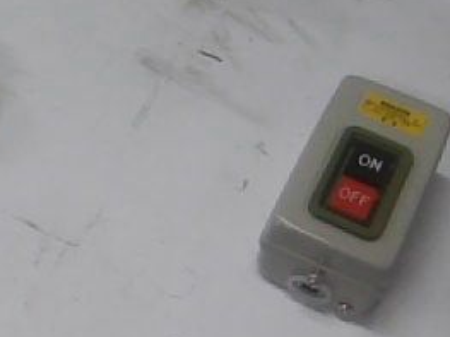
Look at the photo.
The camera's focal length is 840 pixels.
[request] How much is the width of the switch box at (334, 235), in mm? Number only.
[reply] 54
[request] Figure out the length of the switch box at (334, 235). In mm, please. Number only.
[reply] 106
